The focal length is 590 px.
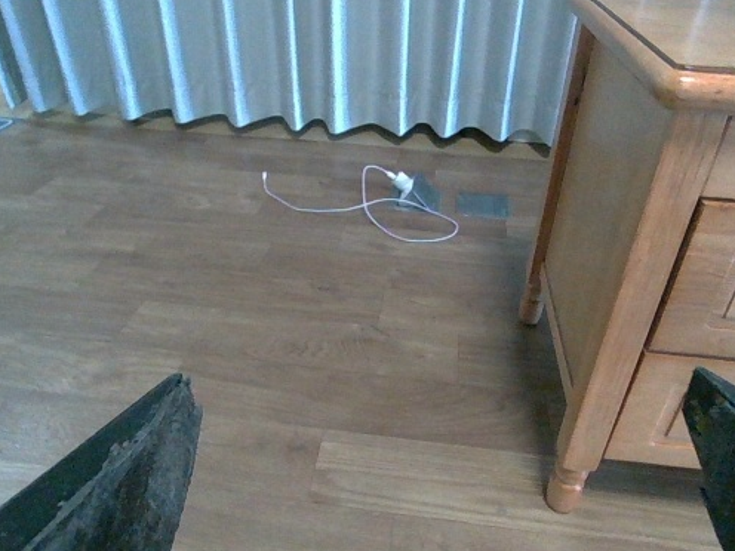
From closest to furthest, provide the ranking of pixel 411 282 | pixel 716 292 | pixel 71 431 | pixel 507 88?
pixel 716 292 < pixel 71 431 < pixel 411 282 < pixel 507 88

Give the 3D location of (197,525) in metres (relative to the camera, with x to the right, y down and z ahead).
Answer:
(-0.192, 0.284, 0.668)

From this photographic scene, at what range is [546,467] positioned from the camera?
0.74 m

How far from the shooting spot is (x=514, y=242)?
122.2cm

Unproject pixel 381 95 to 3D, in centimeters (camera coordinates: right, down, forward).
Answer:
(3.8, -48.0, 158.0)

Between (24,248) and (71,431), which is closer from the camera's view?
(71,431)

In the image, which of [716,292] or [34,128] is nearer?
[716,292]

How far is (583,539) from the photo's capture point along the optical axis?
653mm

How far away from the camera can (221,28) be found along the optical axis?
59.32 inches

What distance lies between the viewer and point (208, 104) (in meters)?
1.66

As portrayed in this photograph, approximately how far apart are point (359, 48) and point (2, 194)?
2.997 feet

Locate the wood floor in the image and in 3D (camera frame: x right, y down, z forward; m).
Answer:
[199,345], at (-0.263, 0.110, 0.930)

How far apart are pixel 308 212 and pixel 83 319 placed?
0.51 m

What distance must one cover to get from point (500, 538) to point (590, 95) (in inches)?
20.15

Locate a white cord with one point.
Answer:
(377, 206)

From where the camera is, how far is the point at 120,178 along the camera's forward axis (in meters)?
1.41

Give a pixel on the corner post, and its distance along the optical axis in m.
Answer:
(636,301), 0.489 m

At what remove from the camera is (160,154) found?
1535 mm

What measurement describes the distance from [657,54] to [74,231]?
111.9 cm

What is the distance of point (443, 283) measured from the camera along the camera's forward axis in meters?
1.08
